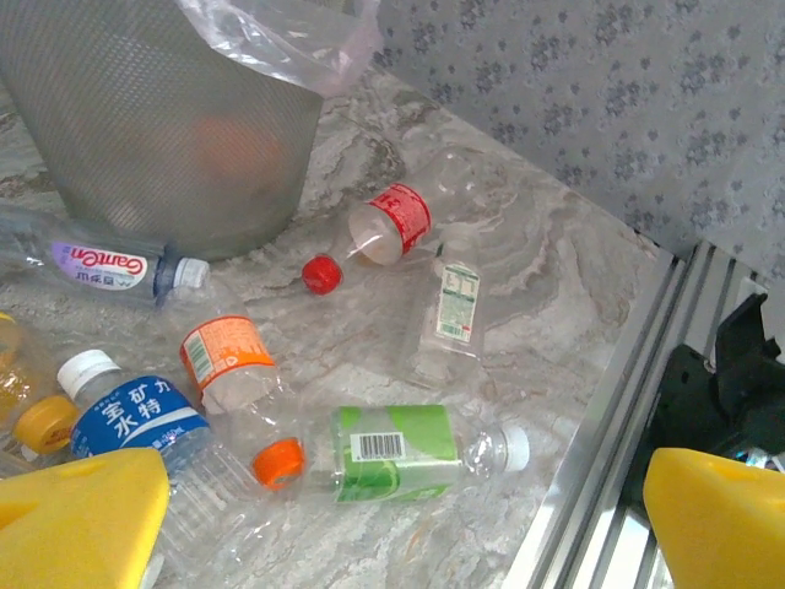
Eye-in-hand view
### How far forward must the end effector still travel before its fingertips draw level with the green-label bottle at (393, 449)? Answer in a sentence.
The forward offset of the green-label bottle at (393, 449) from the gripper's fingertips along the tool axis is 15.9 cm.

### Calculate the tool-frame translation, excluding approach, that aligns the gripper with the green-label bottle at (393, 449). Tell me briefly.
It's 0.7 cm left and 14.3 cm down.

